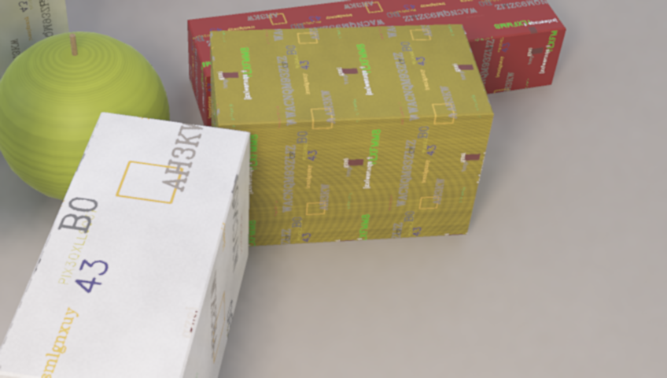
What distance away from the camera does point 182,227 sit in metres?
0.402

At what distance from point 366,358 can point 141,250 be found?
11.7cm

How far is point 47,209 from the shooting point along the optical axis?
1.664ft

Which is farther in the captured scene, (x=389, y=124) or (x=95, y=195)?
(x=389, y=124)

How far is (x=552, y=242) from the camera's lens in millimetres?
514

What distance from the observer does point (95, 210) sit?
1.328 ft

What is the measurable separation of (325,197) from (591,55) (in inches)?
8.53

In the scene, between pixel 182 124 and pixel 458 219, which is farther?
pixel 458 219

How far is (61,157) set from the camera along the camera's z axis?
466mm

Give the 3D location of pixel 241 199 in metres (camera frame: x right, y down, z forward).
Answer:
(-0.037, 0.004, 0.443)

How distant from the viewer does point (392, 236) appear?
0.507 meters

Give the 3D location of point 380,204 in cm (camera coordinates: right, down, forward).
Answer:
(2.1, 0.7, 49.0)

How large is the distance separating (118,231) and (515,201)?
0.701ft

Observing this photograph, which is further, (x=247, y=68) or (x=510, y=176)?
(x=510, y=176)

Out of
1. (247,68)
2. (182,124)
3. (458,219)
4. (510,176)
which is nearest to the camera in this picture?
(182,124)

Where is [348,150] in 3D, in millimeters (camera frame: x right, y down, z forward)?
(6, -16, 463)

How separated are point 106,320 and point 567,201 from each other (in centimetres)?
25.5

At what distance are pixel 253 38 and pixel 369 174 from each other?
8.0 centimetres

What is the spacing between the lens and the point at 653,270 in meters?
0.505

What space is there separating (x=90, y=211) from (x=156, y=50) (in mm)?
209

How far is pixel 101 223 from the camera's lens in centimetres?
40.0

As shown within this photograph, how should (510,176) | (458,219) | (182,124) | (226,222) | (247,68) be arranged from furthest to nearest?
(510,176), (458,219), (247,68), (182,124), (226,222)

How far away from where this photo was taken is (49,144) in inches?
18.26
